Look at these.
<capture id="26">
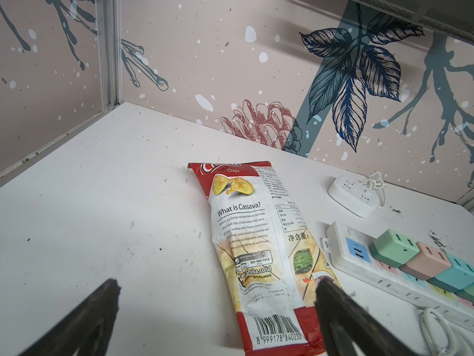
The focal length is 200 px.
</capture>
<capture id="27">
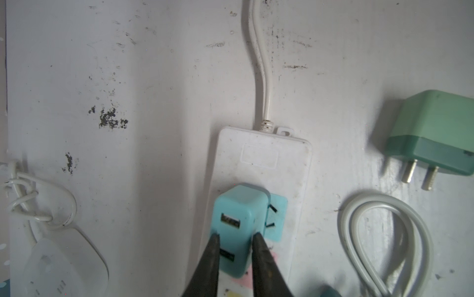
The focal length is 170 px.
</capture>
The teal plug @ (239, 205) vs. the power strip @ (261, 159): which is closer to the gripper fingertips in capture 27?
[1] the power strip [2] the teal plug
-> [2] the teal plug
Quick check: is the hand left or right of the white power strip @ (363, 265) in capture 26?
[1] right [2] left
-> [2] left
